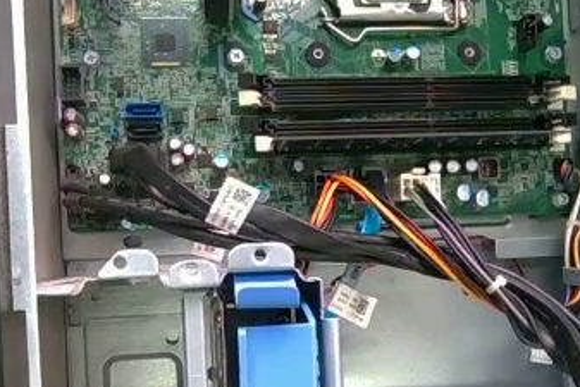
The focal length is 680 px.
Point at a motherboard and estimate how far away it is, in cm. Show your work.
Location: (293, 11)
Opposite edges: (59, 27), (563, 27)
Size in the image = 563 − 59 = 504 px
Real size ≈ 24.3 cm
Depth = focal length × real size / size in the image = 680 × 24.3 / 504 = 32.8 cm
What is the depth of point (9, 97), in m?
0.16
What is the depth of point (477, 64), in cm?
33.1
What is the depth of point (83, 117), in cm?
30.6
